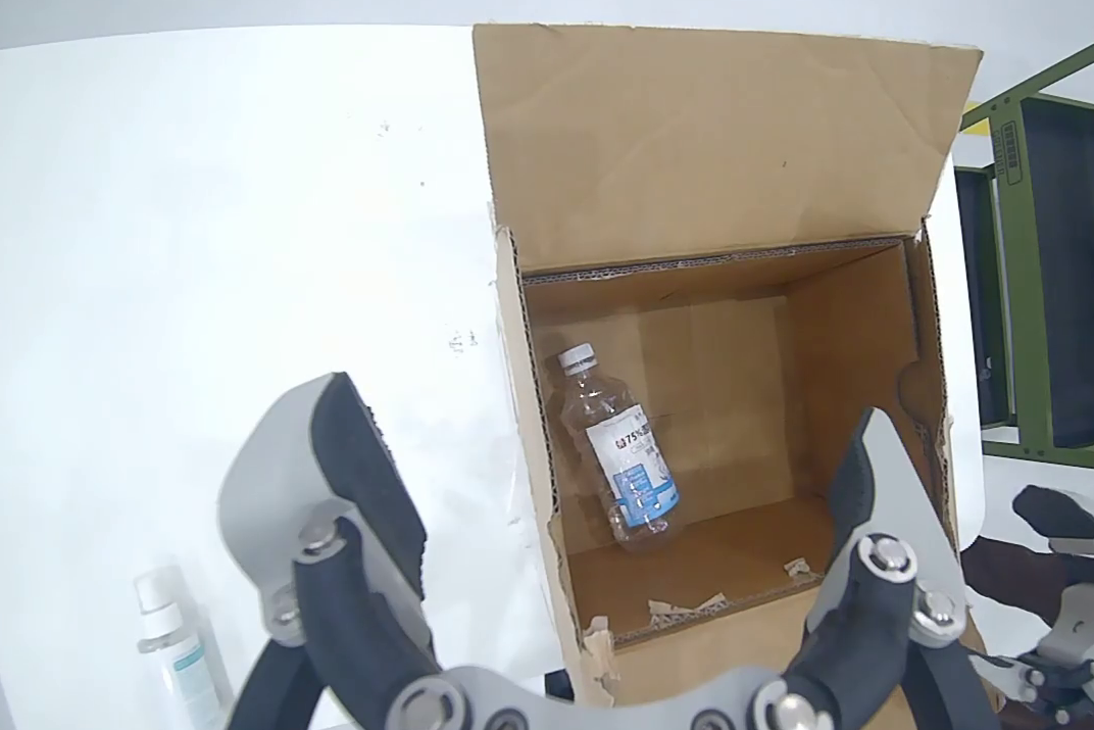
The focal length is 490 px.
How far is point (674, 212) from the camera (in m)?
0.285
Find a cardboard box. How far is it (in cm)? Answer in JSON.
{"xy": [711, 206], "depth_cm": 28.9}
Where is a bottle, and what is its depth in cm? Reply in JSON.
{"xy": [603, 420], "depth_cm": 38.8}
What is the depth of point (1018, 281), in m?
0.853
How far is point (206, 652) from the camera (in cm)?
37.6
